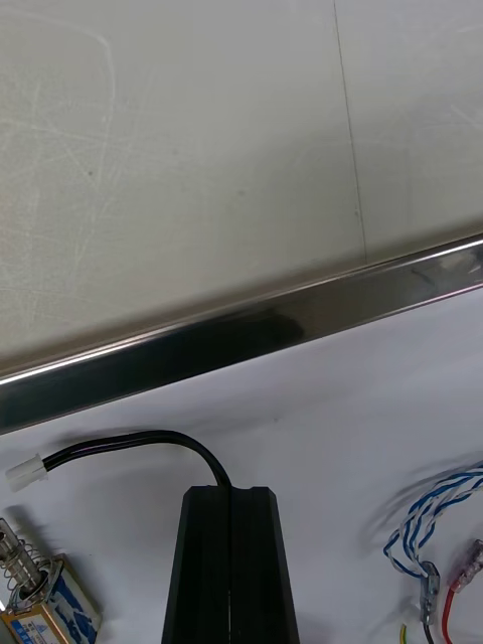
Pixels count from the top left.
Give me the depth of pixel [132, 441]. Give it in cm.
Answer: Roughly 11.3 cm.
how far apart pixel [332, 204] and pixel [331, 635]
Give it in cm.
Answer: My estimate is 16.3 cm.
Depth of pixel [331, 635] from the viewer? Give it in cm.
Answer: Somewhere near 15.3 cm.
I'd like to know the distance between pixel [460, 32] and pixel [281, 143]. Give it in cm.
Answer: The distance is about 5.5 cm.
